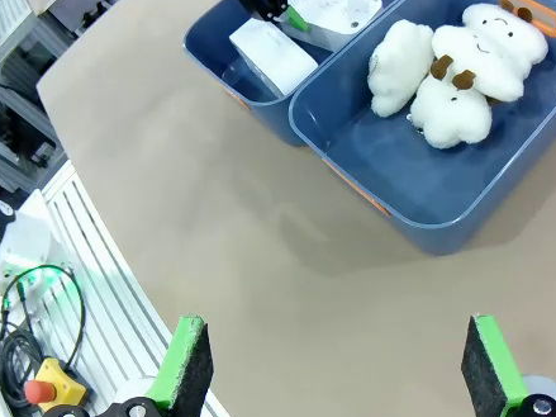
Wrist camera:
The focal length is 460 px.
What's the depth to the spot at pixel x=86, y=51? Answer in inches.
Roughly 31.3 in.
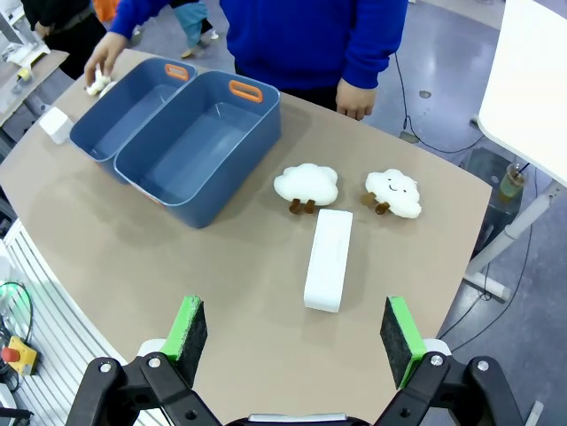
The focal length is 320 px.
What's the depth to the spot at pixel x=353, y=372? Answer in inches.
Roughly 15.9 in.
